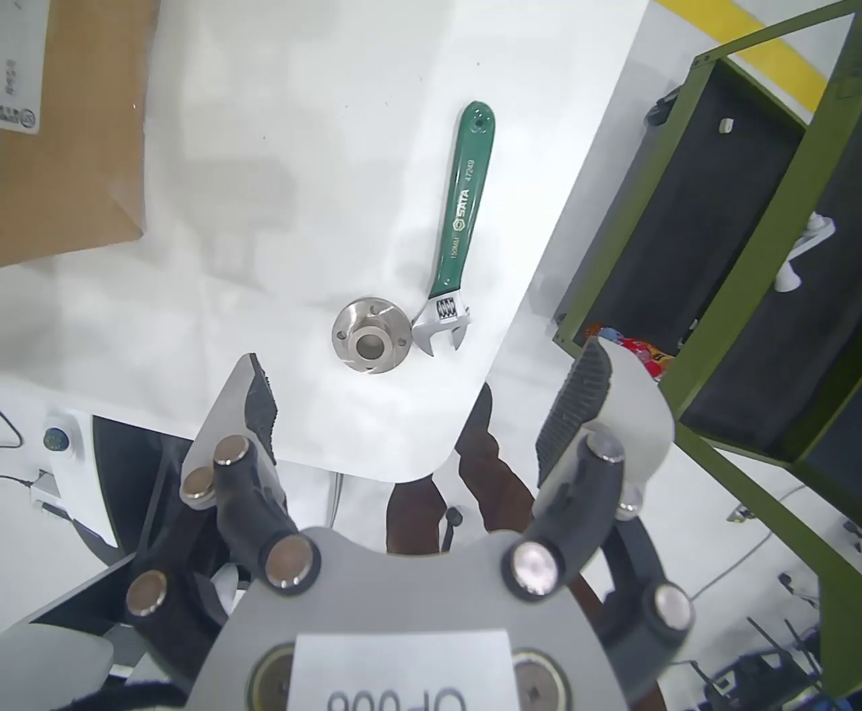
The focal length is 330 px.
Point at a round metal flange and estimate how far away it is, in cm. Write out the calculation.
Pixel: (372, 339)
Edge pixels: (341, 311), (402, 360)
Span in the image = √((402 - 341)² + (360 - 311)²) = 78 px
Actual span ≈ 5.5 cm
Distance = focal length × actual span / span in the image = 330 × 5.5 / 78 = 23.3 cm
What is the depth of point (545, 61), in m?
0.174
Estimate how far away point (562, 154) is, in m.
0.193
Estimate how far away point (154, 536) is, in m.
0.582
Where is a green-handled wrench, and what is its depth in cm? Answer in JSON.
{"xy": [444, 312], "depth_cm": 22.4}
